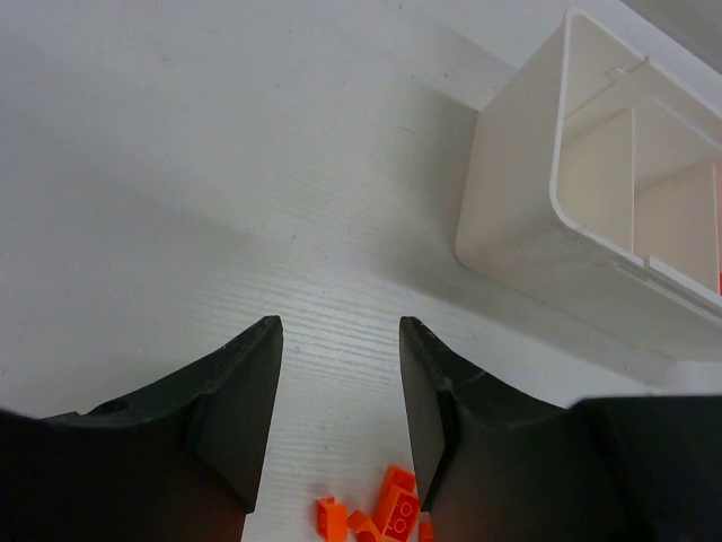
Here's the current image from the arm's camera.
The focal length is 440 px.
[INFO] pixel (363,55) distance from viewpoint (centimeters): 29.3
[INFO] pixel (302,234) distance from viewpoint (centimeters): 24.5
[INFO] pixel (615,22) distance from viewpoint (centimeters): 44.5
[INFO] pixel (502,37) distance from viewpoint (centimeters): 36.0
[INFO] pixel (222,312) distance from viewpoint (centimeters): 21.7
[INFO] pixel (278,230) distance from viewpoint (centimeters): 23.9
